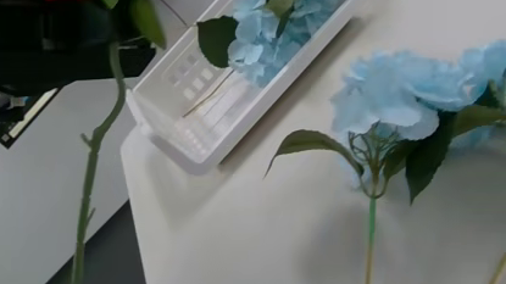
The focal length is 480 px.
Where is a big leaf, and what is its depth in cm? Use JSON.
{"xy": [213, 40], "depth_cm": 73.2}
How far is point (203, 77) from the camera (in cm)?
90.4
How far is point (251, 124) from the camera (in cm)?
67.2
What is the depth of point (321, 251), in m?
0.45
